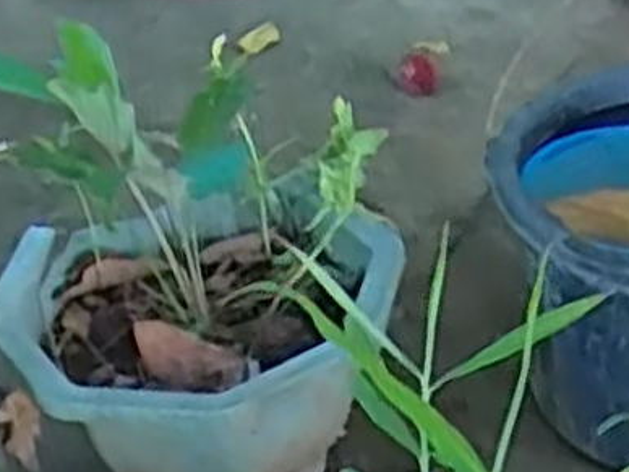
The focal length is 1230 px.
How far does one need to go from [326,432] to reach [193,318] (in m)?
0.12

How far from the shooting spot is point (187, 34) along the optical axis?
5.114 ft

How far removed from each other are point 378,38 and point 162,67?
0.27 m

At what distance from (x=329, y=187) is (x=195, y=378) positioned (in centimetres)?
15.7

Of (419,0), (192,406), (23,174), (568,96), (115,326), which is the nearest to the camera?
(192,406)

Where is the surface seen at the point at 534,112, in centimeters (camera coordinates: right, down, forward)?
(15.5, -8.7, 87.3)

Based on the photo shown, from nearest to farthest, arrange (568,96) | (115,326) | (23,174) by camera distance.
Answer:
(115,326) < (568,96) < (23,174)

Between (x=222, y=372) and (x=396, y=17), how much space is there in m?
0.87

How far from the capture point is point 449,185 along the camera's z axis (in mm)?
1196

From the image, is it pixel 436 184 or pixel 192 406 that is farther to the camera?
pixel 436 184

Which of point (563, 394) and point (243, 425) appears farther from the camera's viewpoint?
point (563, 394)

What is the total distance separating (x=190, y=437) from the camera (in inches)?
29.03

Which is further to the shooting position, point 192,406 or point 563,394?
point 563,394

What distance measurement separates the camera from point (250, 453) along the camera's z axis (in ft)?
2.49

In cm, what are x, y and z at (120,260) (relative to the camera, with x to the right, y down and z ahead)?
(-14.0, 1.8, 88.8)

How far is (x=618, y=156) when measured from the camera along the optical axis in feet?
2.85

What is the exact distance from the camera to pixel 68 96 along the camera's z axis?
677 millimetres

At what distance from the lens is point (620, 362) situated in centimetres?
79.0

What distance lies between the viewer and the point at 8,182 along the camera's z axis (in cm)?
121.2

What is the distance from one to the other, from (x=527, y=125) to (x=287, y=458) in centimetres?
28.5

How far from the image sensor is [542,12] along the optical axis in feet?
4.80

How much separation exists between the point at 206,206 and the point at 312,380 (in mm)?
204

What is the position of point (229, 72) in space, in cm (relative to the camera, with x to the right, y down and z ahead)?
(-5.9, -11.4, 86.0)
